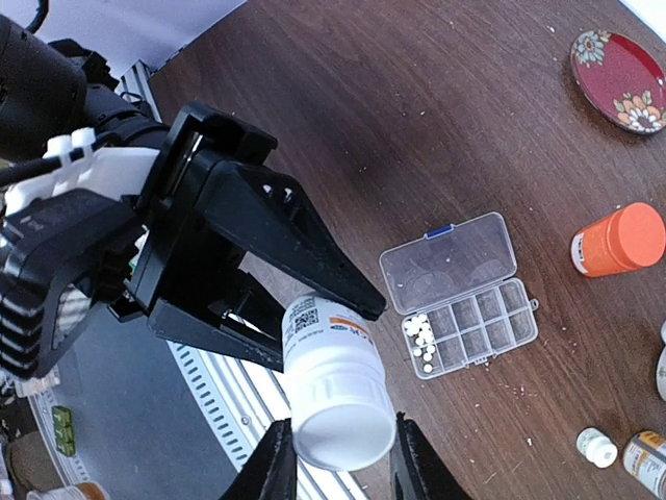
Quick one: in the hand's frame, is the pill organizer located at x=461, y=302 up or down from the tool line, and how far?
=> Move the gripper 3.7 in down.
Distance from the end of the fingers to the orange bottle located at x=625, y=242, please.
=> approx 10.2 in
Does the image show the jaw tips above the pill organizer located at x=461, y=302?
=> No.
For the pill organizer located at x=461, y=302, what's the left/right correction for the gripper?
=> Something like 4.6 in to the right.
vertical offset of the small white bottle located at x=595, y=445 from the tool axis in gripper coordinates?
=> The gripper should go 7.4 in down.
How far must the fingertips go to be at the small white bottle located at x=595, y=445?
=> I'd put it at 12.8 in.
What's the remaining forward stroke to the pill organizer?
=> Approximately 8.5 in.
